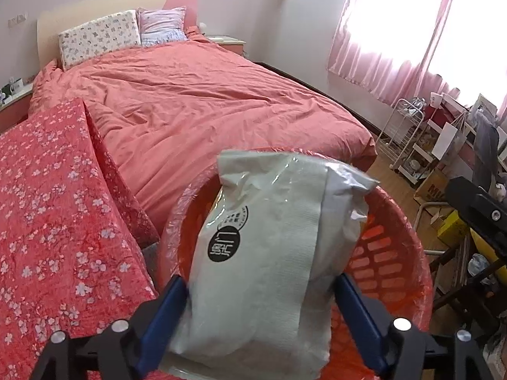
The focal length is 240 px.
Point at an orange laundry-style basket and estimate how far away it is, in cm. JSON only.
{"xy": [388, 265], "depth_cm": 25.7}
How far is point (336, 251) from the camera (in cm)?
10.0
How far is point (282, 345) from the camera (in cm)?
8.1
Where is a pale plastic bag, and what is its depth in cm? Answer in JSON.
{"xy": [281, 230], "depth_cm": 9.6}
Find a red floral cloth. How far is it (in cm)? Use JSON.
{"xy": [71, 263], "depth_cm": 13.1}
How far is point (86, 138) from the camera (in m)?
0.214
